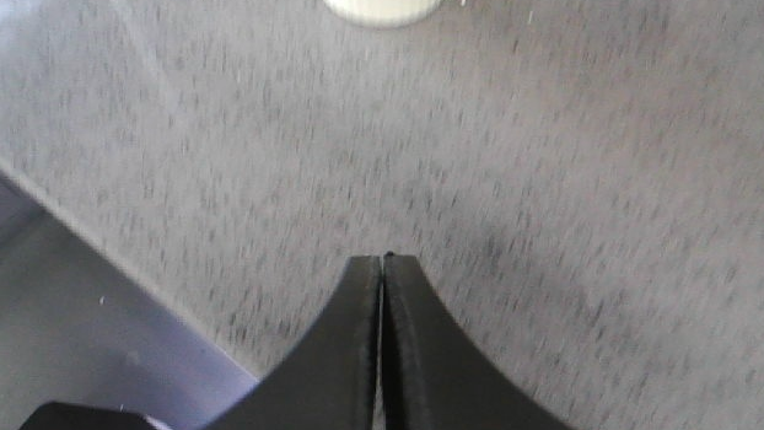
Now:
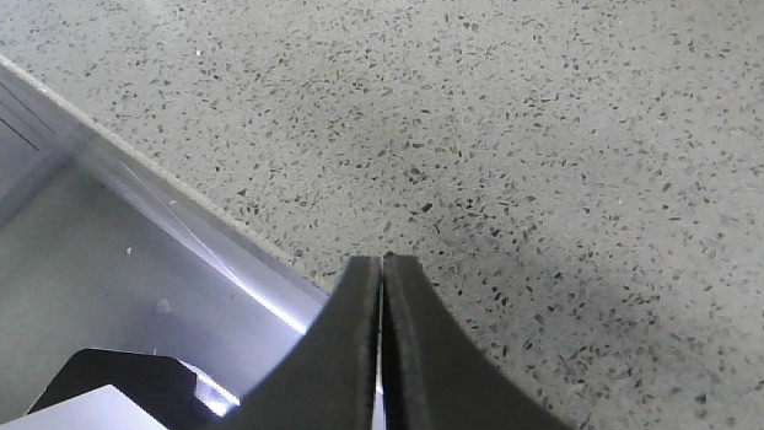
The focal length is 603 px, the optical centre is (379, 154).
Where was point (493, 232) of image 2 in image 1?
hidden
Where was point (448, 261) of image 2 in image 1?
hidden
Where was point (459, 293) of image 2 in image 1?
hidden
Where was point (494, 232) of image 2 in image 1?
hidden
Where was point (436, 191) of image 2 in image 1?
hidden
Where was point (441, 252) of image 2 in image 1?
hidden
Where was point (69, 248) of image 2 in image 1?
[39, 297]
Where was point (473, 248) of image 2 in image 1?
hidden
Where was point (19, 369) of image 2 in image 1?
out of view
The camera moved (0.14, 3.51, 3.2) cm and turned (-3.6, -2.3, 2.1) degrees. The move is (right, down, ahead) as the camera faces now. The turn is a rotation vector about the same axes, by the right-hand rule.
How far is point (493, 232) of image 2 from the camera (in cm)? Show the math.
Same point in image 1: hidden, so can't triangulate
Depth ≈ 20.2 cm
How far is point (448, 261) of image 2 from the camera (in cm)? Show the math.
Same point in image 1: hidden, so can't triangulate
Depth ≈ 19.8 cm
